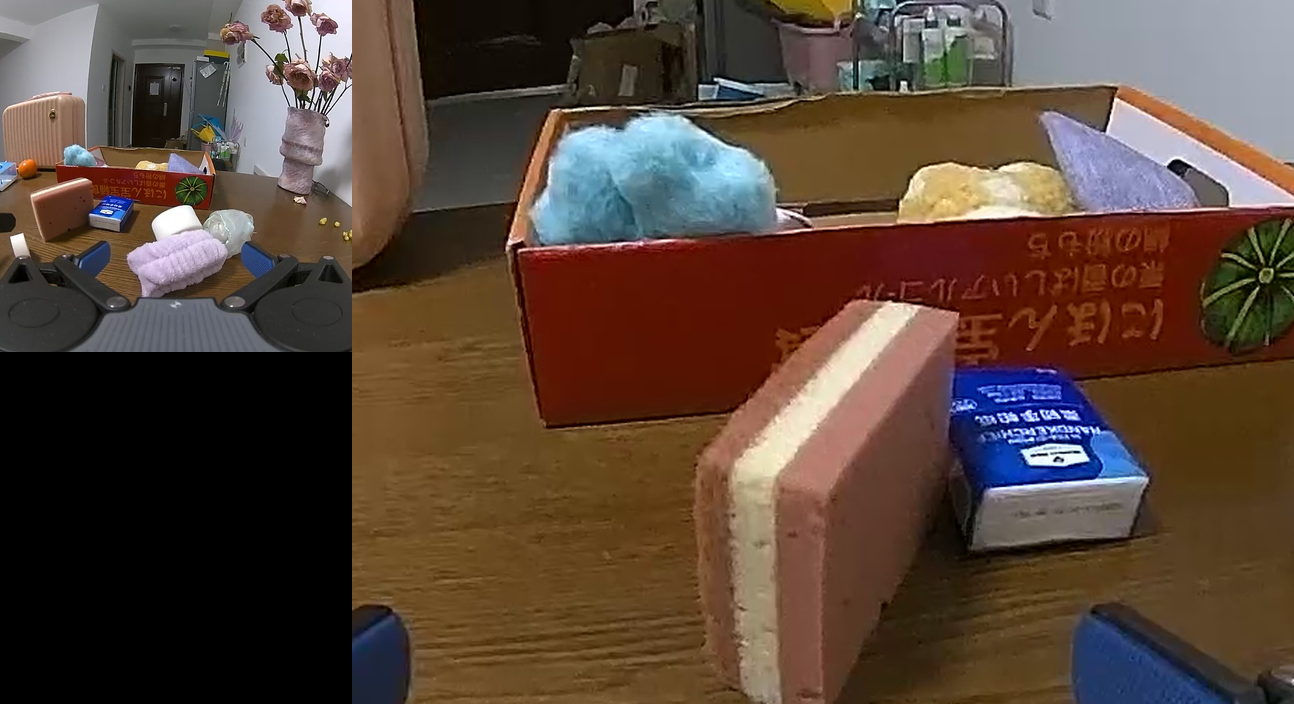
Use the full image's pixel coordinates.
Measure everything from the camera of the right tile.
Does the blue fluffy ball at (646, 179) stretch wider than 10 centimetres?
No
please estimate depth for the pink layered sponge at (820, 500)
Roughly 21.3 centimetres
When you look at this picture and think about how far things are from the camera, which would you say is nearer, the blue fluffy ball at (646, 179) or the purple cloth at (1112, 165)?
The blue fluffy ball
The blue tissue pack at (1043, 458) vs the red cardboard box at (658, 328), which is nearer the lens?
The blue tissue pack
